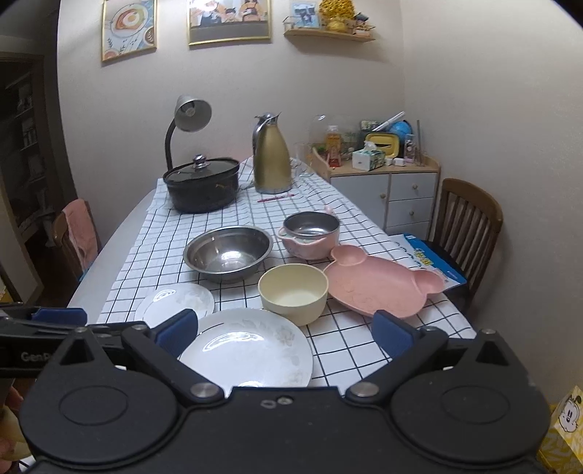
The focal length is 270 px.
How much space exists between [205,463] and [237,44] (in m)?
1.377

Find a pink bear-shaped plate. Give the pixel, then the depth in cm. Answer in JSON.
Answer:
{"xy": [382, 288], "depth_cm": 47.7}

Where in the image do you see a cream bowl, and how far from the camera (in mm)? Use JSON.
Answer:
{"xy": [293, 291], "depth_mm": 476}

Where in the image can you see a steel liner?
(310,233)

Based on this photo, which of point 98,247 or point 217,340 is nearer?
point 217,340

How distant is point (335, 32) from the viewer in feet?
3.095

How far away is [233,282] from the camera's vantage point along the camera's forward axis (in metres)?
0.526

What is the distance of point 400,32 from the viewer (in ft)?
3.439

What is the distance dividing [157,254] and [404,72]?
4.889ft

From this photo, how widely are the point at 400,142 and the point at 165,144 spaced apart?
3.594ft

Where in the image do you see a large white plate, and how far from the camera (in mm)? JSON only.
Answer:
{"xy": [248, 349], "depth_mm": 379}

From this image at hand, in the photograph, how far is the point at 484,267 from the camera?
0.824 m

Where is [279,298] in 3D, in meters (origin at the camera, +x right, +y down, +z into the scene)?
(-0.013, 0.088, 0.468)

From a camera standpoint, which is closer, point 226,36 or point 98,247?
point 226,36

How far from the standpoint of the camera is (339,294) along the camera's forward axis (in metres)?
0.468

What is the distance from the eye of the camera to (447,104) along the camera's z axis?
0.950m

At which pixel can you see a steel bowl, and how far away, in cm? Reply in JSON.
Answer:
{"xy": [228, 252], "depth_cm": 61.0}

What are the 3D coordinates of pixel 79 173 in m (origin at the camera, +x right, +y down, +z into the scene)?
(-1.089, -0.394, 1.076)

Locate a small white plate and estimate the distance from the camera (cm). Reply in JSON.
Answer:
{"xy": [175, 300], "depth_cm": 47.5}

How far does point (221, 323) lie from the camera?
1.322ft

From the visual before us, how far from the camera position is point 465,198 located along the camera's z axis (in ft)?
3.166

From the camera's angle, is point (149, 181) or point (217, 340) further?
point (149, 181)

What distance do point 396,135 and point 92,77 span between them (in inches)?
60.71
